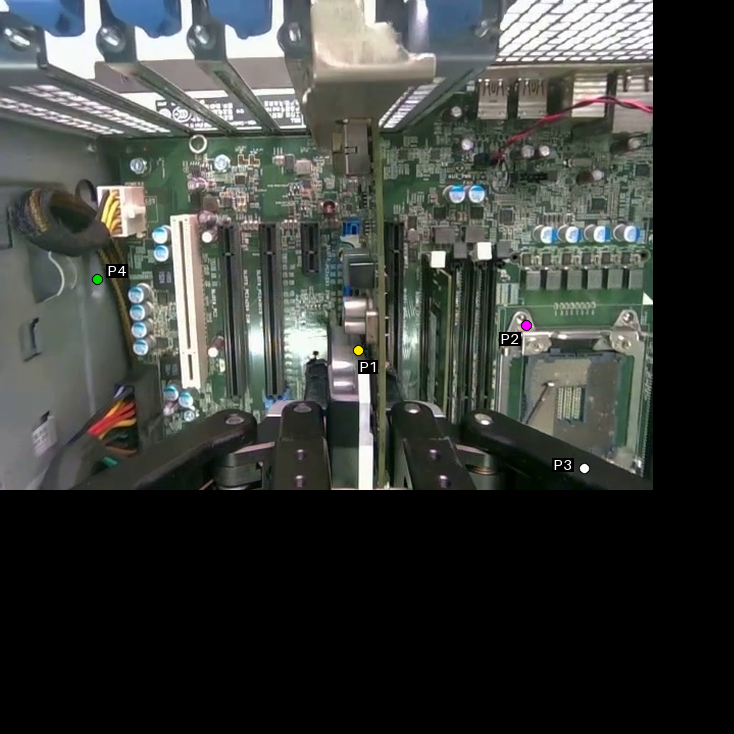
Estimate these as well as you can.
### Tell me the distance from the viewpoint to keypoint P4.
0.192 m.

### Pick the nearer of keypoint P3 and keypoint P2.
Keypoint P3.

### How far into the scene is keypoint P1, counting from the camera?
0.127 m.

